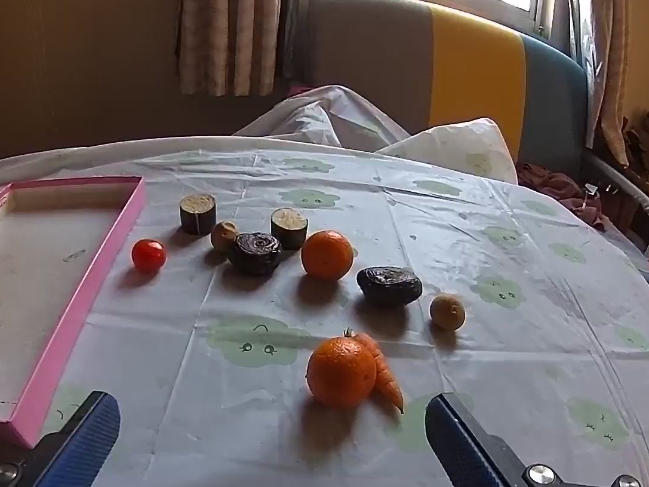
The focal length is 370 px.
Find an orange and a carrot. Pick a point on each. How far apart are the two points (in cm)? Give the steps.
Orange: at (342, 369), depth ≈ 18.7 cm
Carrot: at (385, 382), depth ≈ 20.3 cm
Offset across the image ≈ 3.3 cm
Depth offset = 20.3 - 18.7 = 1.6 cm
Total distance = sqrt(offset across the image^2 + depth offset^2) = sqrt(3.3^2 + 1.6^2) = 3.7 cm
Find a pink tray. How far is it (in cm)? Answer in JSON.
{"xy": [7, 293], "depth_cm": 25.4}
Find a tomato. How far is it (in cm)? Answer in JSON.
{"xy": [147, 250], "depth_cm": 28.3}
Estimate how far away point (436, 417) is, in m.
0.10
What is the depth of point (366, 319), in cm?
26.2
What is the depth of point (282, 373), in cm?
22.1
